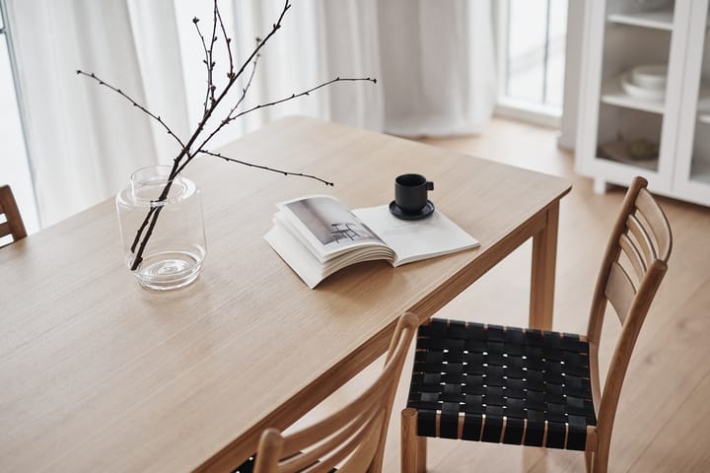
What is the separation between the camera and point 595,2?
3.31 metres

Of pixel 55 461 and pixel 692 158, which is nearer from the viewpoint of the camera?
pixel 55 461

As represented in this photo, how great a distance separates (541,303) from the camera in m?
2.24

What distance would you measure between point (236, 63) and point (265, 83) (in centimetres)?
15

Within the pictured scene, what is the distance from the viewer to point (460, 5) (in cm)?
402

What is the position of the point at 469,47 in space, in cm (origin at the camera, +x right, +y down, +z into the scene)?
(55, -90, 414)

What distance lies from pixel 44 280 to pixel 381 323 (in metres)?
0.71

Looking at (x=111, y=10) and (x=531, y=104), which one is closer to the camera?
(x=111, y=10)

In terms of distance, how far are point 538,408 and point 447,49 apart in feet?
8.79

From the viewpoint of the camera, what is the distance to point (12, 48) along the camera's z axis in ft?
9.16

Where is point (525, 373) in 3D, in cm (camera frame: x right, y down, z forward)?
(37, 30, 188)

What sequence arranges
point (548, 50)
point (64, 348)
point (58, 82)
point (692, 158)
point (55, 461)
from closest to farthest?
point (55, 461)
point (64, 348)
point (58, 82)
point (692, 158)
point (548, 50)

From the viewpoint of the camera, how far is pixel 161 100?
10.5 ft

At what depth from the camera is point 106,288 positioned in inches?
69.3

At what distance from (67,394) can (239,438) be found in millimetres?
320

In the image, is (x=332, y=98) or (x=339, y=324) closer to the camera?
(x=339, y=324)

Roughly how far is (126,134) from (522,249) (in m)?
1.51

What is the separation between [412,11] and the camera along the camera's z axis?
4.14 m

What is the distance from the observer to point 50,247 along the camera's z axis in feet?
6.26

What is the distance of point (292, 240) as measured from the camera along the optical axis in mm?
1873

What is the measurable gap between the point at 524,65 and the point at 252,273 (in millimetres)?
2954

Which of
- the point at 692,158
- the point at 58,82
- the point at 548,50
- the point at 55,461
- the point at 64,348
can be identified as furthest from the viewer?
the point at 548,50

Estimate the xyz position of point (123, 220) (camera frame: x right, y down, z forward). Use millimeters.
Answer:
(-469, -33, 1753)
